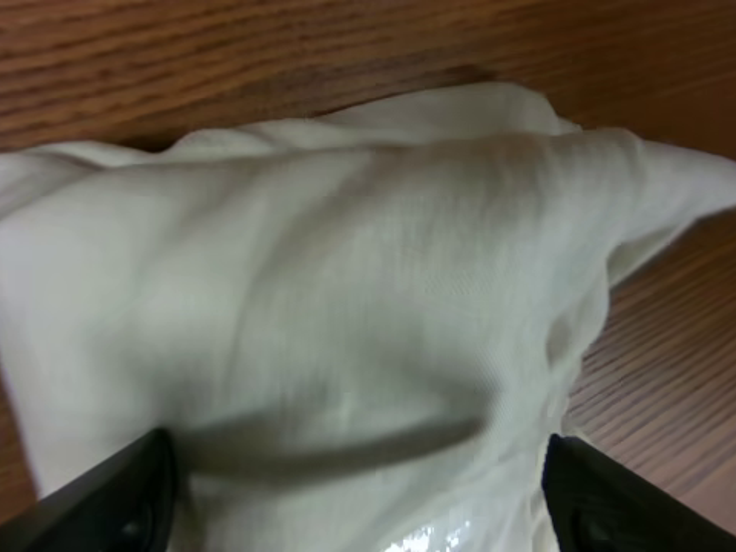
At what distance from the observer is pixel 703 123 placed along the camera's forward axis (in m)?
0.218

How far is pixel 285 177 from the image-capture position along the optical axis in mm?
130

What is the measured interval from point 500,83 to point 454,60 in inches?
0.69

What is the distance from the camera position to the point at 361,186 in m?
0.132

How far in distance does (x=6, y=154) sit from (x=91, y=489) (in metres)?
0.095

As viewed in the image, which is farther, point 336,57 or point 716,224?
point 716,224

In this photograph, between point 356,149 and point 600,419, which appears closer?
point 356,149

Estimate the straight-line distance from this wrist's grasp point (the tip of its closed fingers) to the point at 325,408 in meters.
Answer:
0.039

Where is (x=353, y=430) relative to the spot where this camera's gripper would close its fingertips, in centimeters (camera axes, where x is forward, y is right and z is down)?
(4.2, -0.4, 0.8)

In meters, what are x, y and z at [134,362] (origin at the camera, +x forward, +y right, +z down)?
(0.122, -0.057, 0.021)

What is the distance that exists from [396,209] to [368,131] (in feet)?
0.100

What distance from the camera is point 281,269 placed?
12.5 cm

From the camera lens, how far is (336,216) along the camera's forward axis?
0.129m

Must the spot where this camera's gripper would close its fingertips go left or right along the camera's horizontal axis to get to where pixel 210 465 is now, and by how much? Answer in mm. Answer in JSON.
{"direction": "left", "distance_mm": 40}

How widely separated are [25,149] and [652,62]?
21.9cm

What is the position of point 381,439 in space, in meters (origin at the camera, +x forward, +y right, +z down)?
(0.141, 0.004, 0.046)

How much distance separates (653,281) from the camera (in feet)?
0.747

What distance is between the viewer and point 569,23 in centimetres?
17.6

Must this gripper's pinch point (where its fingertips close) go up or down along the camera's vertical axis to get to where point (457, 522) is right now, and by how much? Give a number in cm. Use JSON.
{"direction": "down", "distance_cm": 5.1}

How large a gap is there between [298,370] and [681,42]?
204 millimetres

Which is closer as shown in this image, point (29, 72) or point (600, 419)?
point (29, 72)

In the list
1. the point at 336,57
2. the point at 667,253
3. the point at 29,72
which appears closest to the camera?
the point at 29,72

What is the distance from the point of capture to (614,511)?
0.232 feet

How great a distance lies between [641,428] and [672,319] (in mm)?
58

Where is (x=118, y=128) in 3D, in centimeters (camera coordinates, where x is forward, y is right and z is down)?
(12.9, -6.5, -3.8)

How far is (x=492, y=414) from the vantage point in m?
0.160

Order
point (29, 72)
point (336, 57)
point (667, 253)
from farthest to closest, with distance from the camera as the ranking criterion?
point (667, 253), point (336, 57), point (29, 72)
